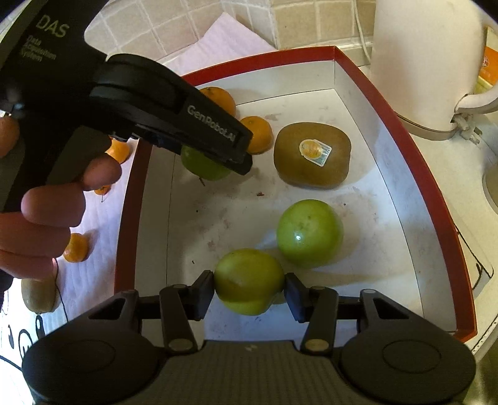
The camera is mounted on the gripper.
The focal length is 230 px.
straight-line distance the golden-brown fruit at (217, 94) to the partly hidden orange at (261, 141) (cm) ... 7
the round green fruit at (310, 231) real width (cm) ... 4
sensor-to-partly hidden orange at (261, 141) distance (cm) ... 21
